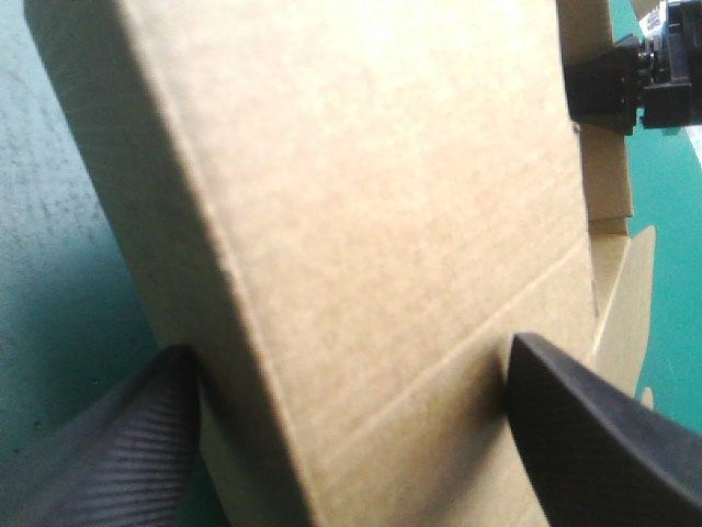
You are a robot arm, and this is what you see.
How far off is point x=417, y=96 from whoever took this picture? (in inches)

Roughly 4.3 inches.

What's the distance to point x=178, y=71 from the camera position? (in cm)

7.5 centimetres, roughly.

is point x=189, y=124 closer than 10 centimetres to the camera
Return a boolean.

true

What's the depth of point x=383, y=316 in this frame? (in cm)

Looks like 10.2 centimetres.

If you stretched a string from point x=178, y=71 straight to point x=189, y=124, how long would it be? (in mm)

Around 7 millimetres.

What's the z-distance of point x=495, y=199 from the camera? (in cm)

It's about 12.7 centimetres away.

